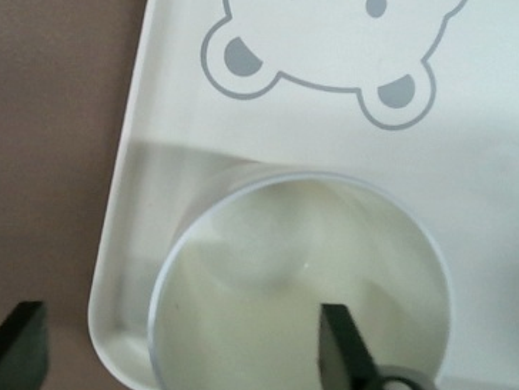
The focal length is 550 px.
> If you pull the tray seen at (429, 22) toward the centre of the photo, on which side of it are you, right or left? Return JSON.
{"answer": "left"}
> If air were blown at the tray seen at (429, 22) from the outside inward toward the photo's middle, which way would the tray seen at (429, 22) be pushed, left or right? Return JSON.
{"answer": "left"}
